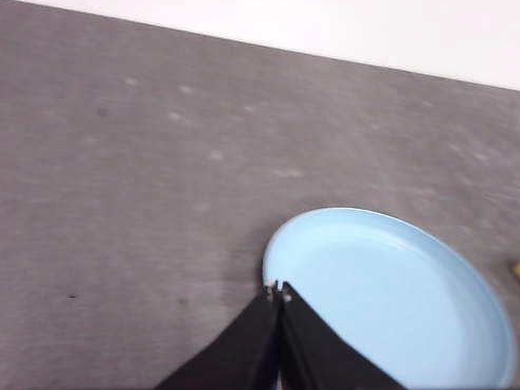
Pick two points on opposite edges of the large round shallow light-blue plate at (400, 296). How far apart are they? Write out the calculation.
Actual size ~ 20.5 cm
Edge pixels: (294, 218), (511, 379)
Apparent size = sqrt((511 - 294)**2 + (379 - 218)**2) = 270 px
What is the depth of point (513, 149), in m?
0.73
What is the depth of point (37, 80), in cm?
52.7
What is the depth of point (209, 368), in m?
0.09
